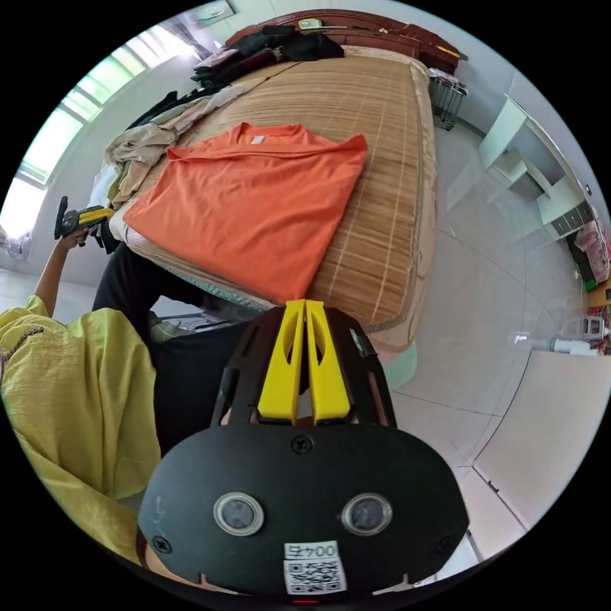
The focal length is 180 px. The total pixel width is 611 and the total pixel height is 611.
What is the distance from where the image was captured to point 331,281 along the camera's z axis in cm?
22.9

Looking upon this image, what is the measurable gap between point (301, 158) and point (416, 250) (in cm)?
27.9

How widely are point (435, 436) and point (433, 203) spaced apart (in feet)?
3.473

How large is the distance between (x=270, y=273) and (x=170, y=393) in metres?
0.253

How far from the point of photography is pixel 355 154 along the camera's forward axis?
252 millimetres

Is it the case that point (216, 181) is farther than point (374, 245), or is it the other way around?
point (216, 181)

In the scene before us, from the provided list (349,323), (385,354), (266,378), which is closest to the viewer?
(266,378)

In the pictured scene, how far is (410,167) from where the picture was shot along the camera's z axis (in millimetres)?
250

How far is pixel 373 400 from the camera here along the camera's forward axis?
0.203ft

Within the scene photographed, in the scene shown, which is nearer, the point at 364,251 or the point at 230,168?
the point at 364,251

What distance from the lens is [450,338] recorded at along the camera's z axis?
0.693m

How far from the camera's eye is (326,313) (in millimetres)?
105

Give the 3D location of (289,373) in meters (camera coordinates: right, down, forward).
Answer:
(-0.007, 0.027, 0.072)

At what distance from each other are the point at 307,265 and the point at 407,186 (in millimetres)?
251

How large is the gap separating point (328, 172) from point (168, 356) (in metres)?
0.443

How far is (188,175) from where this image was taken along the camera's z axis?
0.322 metres

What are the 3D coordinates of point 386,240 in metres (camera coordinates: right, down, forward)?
(0.120, -0.103, 0.238)

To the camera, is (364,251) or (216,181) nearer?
(364,251)

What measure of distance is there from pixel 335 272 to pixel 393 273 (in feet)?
0.265

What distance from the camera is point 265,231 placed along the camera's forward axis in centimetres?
24.4

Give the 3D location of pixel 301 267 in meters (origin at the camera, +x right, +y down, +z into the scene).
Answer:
(-0.007, -0.054, 0.226)

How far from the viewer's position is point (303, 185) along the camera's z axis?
0.867 ft

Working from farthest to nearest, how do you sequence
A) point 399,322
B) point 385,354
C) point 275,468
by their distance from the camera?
point 385,354
point 399,322
point 275,468
